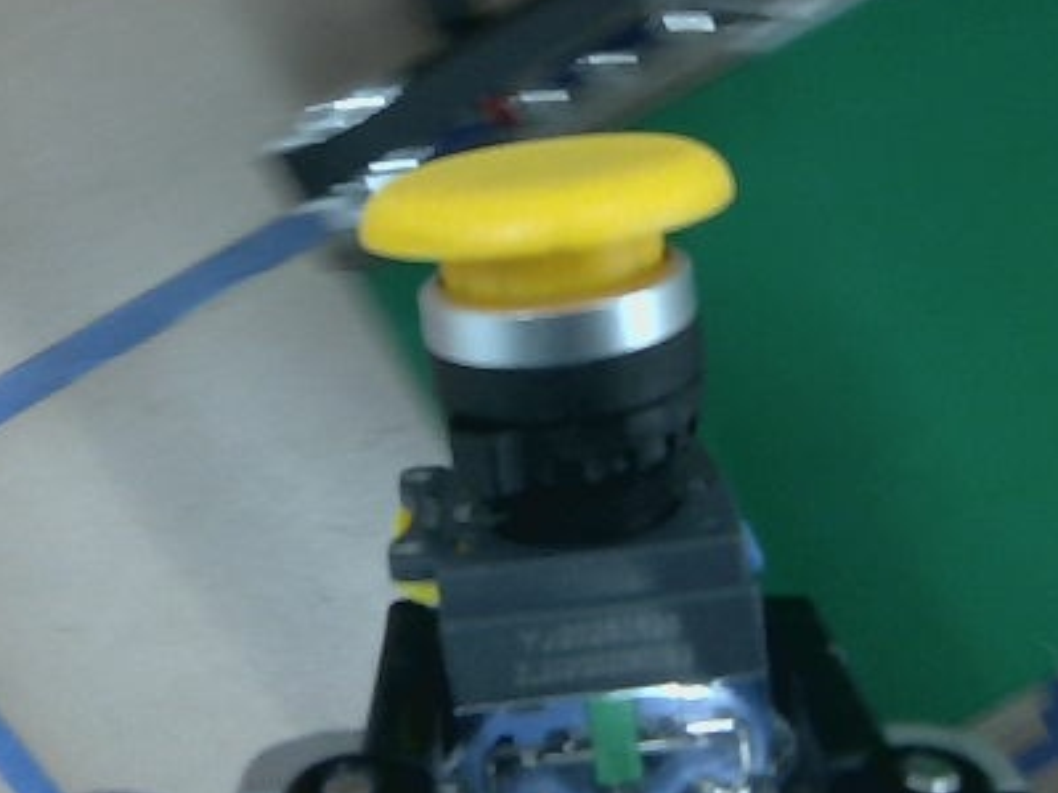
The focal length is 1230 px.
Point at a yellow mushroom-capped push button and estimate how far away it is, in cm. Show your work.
Position in the image: (544, 224)
Edge pixels: (368, 248), (730, 197)
Size in the image = √((730 - 368)² + (248 - 197)²) = 366 px
Actual size ≈ 4.1 cm
Distance = focal length · actual size / size in the image = 1230 · 4.1 / 366 = 13.8 cm
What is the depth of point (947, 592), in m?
0.243
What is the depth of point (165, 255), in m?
0.284
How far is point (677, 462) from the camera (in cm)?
13.5
